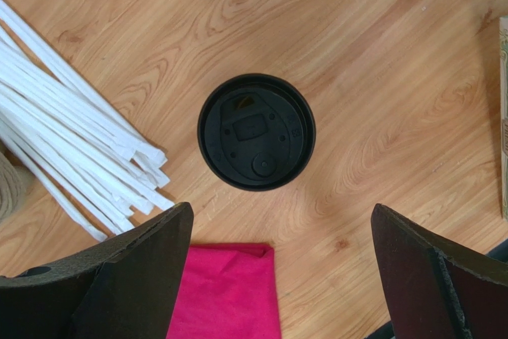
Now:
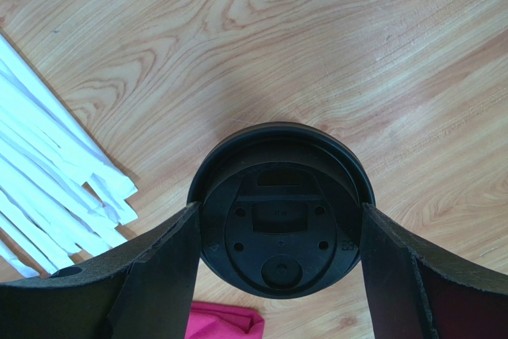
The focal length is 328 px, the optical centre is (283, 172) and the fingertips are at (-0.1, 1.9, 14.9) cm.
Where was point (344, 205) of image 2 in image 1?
[284, 107]
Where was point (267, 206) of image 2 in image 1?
[241, 124]
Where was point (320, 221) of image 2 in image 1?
[275, 123]
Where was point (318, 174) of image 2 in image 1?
[261, 93]
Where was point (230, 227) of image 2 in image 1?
[224, 143]
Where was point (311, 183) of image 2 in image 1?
[260, 100]
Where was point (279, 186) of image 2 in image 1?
[242, 106]
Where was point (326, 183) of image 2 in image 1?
[268, 96]
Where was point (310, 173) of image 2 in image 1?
[257, 93]
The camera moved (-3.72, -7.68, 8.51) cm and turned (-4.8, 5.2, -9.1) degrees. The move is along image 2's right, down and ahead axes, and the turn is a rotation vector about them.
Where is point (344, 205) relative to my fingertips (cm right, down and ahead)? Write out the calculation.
Match in image 1: (284, 107)
Lens distortion: small
Corrected for the turn = (284, 107) rotated by (4.8, -5.2, 9.1) degrees = (267, 76)
Parallax in y = 76 - 205 = -129 px
Pixels from centre = 76 - 172 = -96 px
Depth = (focal length · move down - pixels from centre · move ahead) / parallax = (328 · (-7.68) - (-96) · 8.51) / (-129) = (-2519.04 - (-816.96)) / (-129) = -1702.08 / (-129) = 13.2 cm
Right of the camera = (x - centre x) · depth / focal length = (344 - 283) · 13.2 / 328 = 2.5 cm
Down from the camera = (y - centre y) · depth / focal length = (205 - 172) · 13.2 / 328 = 1.3 cm
Offset = (right, down, depth) - fingertips = (2.5, 1.3, 13.2) - (-0.1, 1.9, 14.9) = (2.6, -0.6, -1.7) cm
Between the fingers? maybe
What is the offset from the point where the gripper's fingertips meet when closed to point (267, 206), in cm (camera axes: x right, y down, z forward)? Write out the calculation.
Match in image 1: (241, 124)
Lens distortion: small
Corrected for the turn = (241, 124) rotated by (4.8, -5.2, 9.1) degrees = (220, 86)
Parallax in y = 86 - 206 = -120 px
Pixels from centre = 86 - 172 = -86 px
Depth = (focal length · move down - pixels from centre · move ahead) / parallax = (328 · (-7.68) - (-86) · 8.51) / (-120) = (-2519.04 - (-731.86)) / (-120) = -1787.18 / (-120) = 14.9 cm
Right of the camera = (x - centre x) · depth / focal length = (267 - 283) · 14.9 / 328 = -0.7 cm
Down from the camera = (y - centre y) · depth / focal length = (206 - 172) · 14.9 / 328 = 1.5 cm
Offset = (right, down, depth) - fingertips = (-0.7, 1.5, 14.9) - (-0.1, 1.9, 14.9) = (-0.6, -0.4, 0.0) cm
Between the fingers? yes
